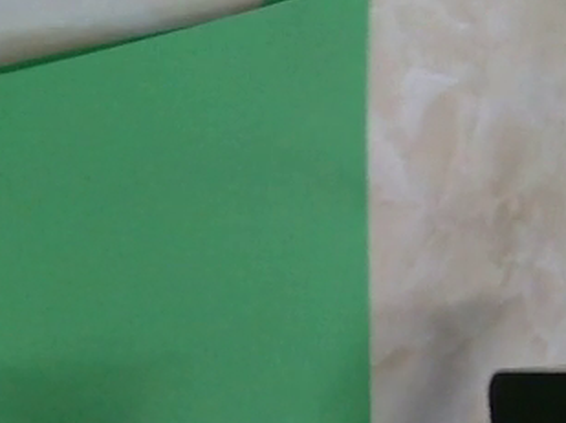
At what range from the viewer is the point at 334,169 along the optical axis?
13.9 centimetres

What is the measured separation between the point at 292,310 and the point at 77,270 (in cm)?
5.3

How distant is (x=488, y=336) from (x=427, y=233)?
60 mm

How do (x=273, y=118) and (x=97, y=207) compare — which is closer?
(x=97, y=207)

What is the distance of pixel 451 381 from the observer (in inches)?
8.11

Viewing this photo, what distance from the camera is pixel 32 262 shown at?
0.298 ft

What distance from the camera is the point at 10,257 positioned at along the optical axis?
0.088 meters

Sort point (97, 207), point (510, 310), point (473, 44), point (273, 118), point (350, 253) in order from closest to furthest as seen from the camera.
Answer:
1. point (97, 207)
2. point (273, 118)
3. point (350, 253)
4. point (473, 44)
5. point (510, 310)

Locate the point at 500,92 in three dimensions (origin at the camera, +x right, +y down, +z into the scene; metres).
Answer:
(0.055, -0.030, 0.192)

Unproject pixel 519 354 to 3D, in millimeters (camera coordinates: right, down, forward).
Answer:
(78, 48, 246)

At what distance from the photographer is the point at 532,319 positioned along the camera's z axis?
24.7cm

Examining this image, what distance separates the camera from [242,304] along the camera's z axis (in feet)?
0.415

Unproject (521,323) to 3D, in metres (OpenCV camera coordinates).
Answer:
(0.077, 0.036, 0.239)

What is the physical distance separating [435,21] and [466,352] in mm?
98

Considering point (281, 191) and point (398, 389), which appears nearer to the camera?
point (281, 191)

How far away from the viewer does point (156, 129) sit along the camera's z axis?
10.3 centimetres

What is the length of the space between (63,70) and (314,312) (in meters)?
0.076

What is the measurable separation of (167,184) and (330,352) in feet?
0.206

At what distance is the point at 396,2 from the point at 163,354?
8.2cm

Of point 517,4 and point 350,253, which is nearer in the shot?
point 350,253

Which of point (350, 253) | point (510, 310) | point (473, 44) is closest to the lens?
point (350, 253)

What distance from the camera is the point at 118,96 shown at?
96 mm

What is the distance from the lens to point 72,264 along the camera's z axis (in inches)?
3.78
